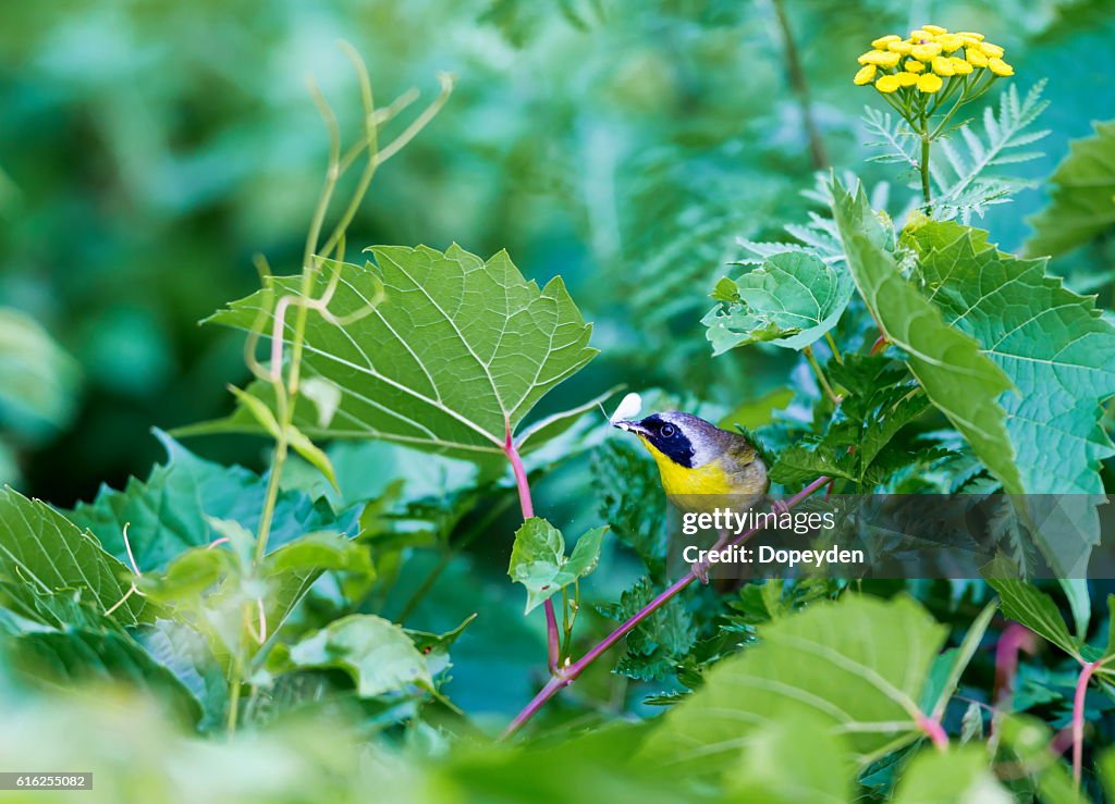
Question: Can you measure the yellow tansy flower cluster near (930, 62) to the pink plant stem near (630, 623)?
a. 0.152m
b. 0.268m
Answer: a. 0.152m

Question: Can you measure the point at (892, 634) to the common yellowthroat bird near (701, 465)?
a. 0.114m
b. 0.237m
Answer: a. 0.114m

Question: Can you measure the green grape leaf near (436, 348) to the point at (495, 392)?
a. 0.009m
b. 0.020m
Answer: b. 0.020m

